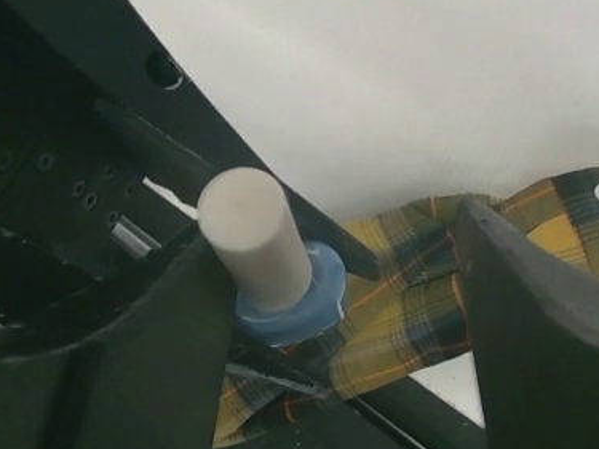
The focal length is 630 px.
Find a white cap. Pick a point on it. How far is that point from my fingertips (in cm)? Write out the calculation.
Where the fingertips would meet: at (349, 216), depth ≈ 14.9 cm
White cap: at (245, 218), depth ≈ 10.5 cm
Forward = object depth − fingertip depth = 10.5 − 14.9 = -4.4 cm
Right of the fingertips ≈ -1.7 cm
Down from the fingertips ≈ -0.5 cm
Distance = √(forward² + right² + down²) = √((-4.4)² + (-1.7)² + (-0.5)²) = 4.7 cm
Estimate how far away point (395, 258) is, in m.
0.38
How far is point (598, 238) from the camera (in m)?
0.34
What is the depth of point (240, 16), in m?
0.51
